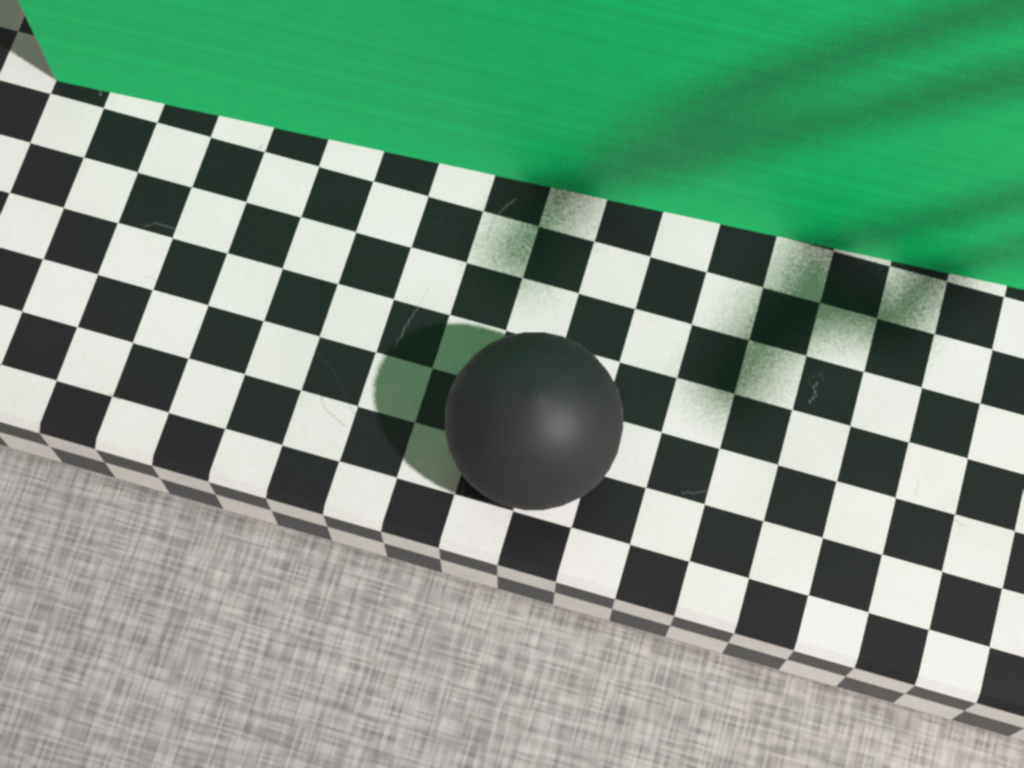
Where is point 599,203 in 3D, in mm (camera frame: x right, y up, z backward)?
(22, 45, -469)

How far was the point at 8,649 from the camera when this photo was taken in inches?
46.95

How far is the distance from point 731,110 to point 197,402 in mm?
144

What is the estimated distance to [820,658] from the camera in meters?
0.435

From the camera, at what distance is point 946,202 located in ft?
1.404

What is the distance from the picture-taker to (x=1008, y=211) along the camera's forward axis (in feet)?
1.394

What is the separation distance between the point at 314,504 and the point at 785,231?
13.2cm

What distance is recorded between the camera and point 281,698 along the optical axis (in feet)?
3.883

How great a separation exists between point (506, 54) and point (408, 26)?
22 mm

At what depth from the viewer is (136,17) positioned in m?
0.435

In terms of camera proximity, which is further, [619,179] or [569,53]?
[619,179]

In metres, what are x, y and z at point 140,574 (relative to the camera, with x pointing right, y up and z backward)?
(-0.236, -0.121, -1.208)

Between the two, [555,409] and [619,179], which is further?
[619,179]

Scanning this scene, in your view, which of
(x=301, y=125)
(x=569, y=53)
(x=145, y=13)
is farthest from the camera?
(x=301, y=125)

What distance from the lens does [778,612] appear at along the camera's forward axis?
17.18 inches

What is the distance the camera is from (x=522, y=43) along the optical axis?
404mm

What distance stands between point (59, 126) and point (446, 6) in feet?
0.417

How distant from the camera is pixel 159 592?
120.4cm

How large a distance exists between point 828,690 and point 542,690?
0.586ft

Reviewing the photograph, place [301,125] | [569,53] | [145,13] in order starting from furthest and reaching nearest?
[301,125], [145,13], [569,53]

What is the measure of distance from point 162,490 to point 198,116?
94 mm

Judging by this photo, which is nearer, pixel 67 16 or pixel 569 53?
pixel 569 53

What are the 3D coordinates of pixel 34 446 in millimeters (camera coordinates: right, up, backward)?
(-117, -15, -467)
